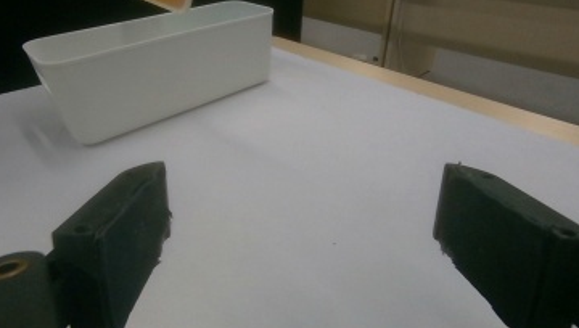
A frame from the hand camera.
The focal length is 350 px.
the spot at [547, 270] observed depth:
7.0 cm.
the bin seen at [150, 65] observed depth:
35.6 cm.
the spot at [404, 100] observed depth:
44.7 cm.
